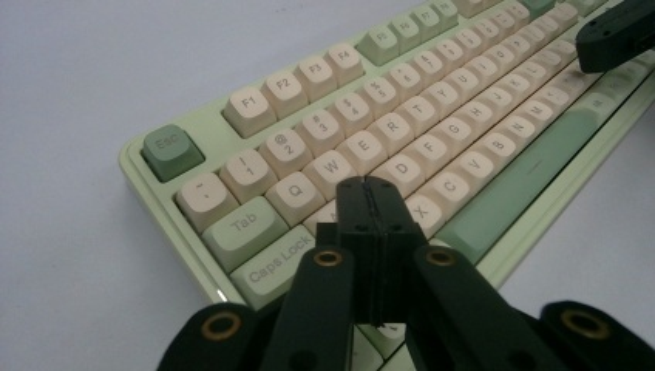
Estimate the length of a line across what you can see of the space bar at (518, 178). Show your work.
True size ≈ 1.8 cm
Edge pixels: (507, 167), (536, 197)
Size in the image = √((536 - 507)² + (197 - 167)²) = 42 px
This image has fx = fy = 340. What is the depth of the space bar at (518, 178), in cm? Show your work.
Depth = focal length · true size / size in the image = 340 · 1.8 / 42 = 14.6 cm
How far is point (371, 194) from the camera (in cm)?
9.1
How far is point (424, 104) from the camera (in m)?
0.166
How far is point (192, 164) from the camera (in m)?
0.136
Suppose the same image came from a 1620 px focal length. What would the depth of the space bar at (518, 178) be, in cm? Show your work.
Depth = focal length · true size / size in the image = 1620 · 1.8 / 42 = 69.4 cm
